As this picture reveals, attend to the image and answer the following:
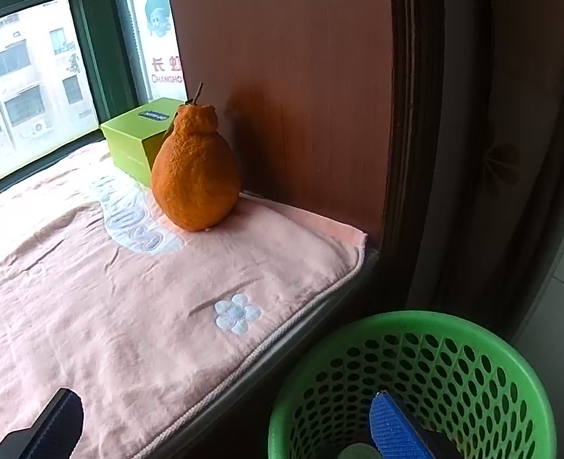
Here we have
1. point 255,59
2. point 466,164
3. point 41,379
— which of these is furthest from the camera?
point 466,164

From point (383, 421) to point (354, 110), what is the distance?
11.33 inches

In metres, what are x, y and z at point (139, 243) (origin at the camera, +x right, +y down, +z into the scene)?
(-0.173, 0.014, 0.429)

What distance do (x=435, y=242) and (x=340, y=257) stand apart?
31.4cm

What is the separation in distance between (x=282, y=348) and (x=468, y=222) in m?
0.499

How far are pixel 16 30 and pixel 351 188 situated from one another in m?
0.805

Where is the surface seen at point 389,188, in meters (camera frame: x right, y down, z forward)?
(0.104, -0.041, 0.346)

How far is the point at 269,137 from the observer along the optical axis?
424mm

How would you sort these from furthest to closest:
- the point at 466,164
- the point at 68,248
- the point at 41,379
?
the point at 466,164, the point at 68,248, the point at 41,379

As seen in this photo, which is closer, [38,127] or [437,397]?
[437,397]

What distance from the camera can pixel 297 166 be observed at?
1.364ft

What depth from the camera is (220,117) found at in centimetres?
45.9

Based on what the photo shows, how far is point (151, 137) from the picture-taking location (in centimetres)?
48.9

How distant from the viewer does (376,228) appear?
379 millimetres

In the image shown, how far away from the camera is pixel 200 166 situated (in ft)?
1.282

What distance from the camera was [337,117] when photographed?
346 mm

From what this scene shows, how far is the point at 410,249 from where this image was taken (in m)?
0.424

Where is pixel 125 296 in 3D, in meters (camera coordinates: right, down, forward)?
(-0.159, 0.065, 0.348)

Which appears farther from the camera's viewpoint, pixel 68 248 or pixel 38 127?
pixel 38 127

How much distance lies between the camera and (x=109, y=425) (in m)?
0.224

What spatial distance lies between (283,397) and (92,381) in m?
0.167

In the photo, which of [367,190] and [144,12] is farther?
[144,12]

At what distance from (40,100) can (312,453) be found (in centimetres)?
89.9
